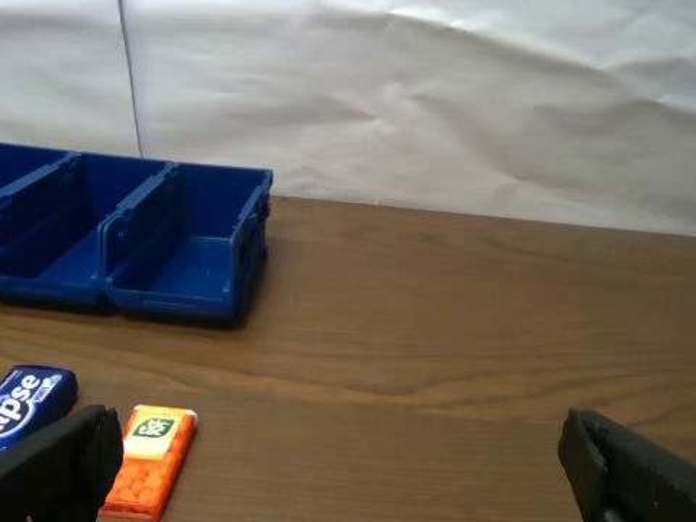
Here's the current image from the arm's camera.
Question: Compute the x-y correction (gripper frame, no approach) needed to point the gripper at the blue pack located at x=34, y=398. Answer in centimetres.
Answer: It's 18.3 cm to the left and 12.3 cm down.

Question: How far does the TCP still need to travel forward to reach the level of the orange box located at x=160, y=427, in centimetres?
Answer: About 12.1 cm.

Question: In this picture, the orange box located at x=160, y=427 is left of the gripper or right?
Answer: Pretty sure it's left.

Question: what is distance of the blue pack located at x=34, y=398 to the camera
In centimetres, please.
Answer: 27.3 cm or so.

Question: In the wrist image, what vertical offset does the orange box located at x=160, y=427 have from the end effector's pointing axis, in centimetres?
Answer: You need 13.7 cm down.

